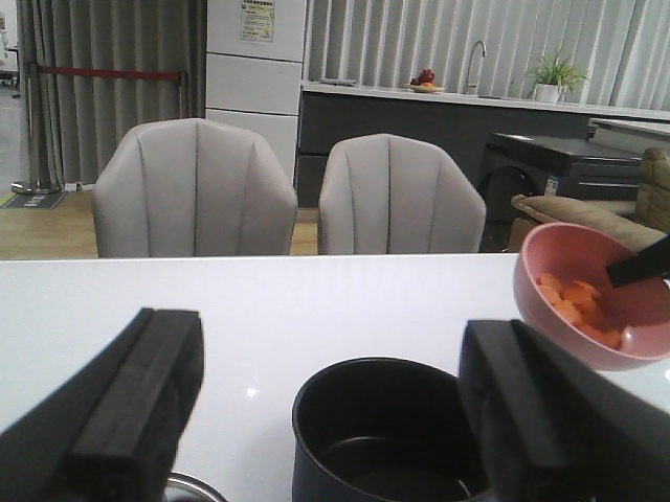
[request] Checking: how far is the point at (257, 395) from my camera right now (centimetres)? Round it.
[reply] ~55 cm
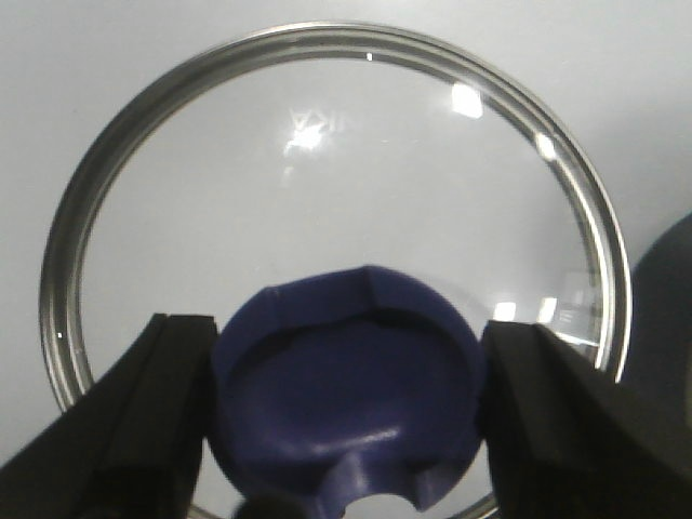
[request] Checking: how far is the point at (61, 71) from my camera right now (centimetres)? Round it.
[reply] ~31 cm
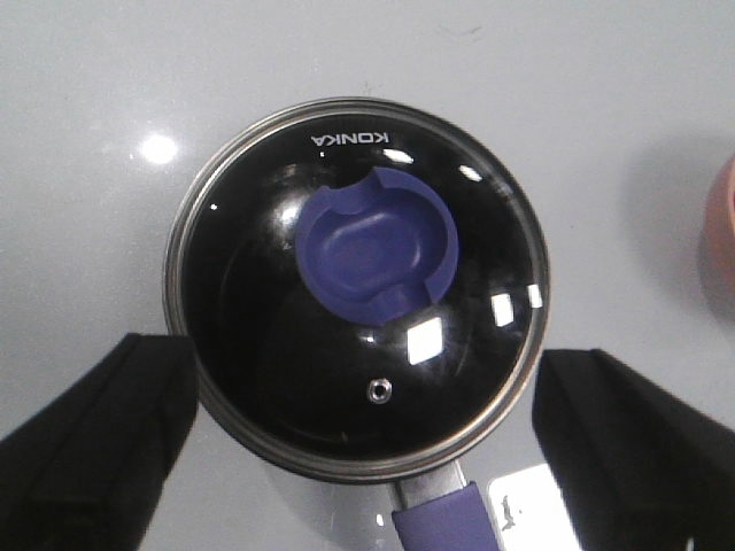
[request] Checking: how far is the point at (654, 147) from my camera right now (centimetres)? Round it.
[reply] ~38 cm
